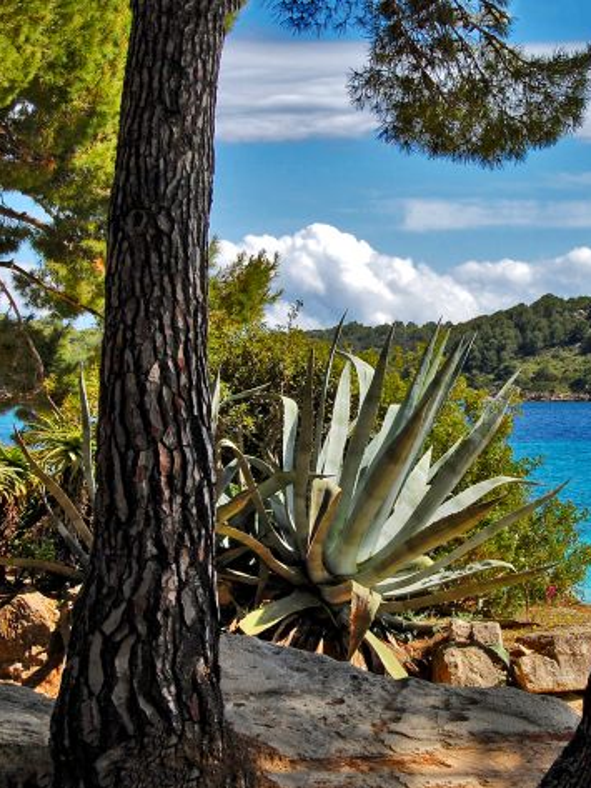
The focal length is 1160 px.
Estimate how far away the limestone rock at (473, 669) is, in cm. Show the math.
Opposite edges: (431, 670), (507, 673)
Actual size ≈ 34.9 cm
Size in the image = √((507 - 431)² + (673 - 670)²) = 76 px
Depth = focal length × actual size / size in the image = 1160 × 34.9 / 76 = 532.7 cm
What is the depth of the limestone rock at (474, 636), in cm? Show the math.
Opposite edges: (450, 633), (503, 636)
Actual size ≈ 25.3 cm
Size in the image = √((503 - 450)² + (636 - 633)²) = 53 px
Depth = focal length × actual size / size in the image = 1160 × 25.3 / 53 = 553.7 cm
